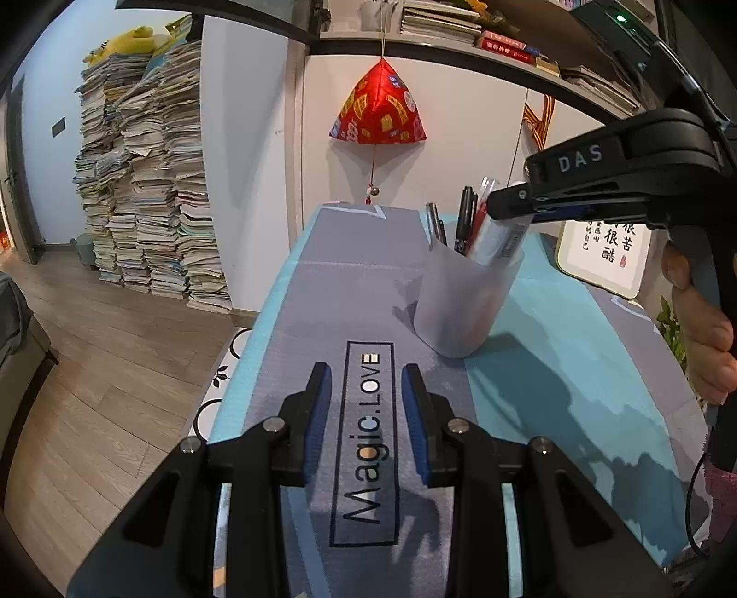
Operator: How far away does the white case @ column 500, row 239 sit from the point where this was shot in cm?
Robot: 16.7 cm
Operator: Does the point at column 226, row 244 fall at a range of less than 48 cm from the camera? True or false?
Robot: false
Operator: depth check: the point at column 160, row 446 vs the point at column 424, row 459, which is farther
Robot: the point at column 160, row 446
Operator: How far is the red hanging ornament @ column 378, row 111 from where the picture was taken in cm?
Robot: 40.4 cm
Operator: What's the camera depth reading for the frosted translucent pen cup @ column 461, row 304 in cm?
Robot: 20.0 cm
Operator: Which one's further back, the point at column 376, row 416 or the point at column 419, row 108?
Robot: the point at column 419, row 108
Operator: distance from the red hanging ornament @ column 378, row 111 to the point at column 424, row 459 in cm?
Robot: 49.8 cm
